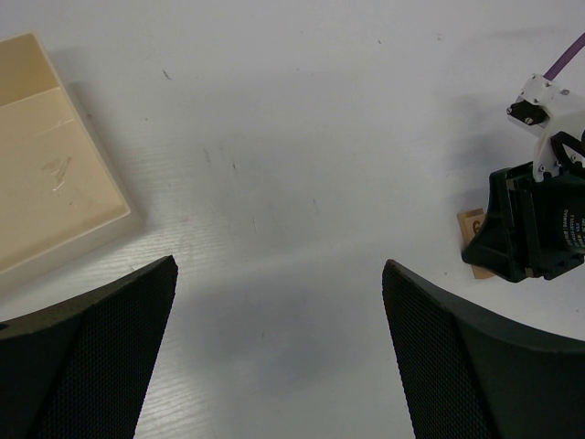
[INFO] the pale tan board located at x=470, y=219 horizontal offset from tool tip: right by 7.6 in
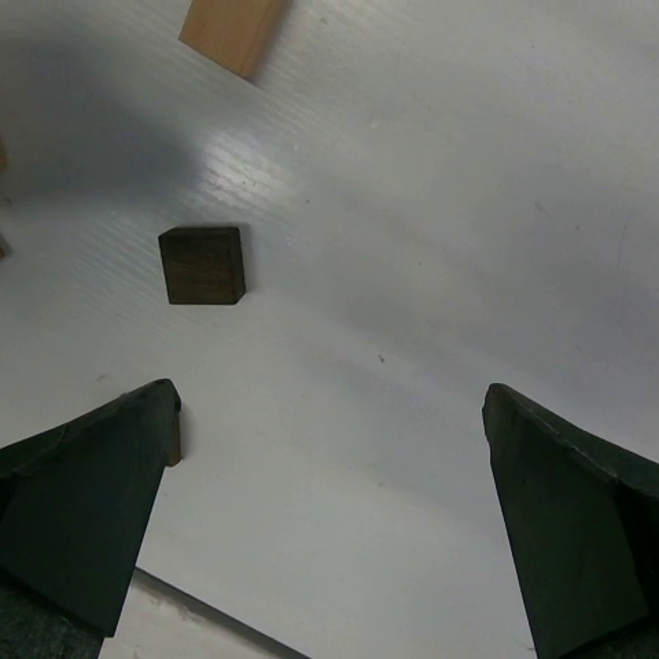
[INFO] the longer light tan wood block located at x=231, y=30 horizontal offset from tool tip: left by 1.4 in
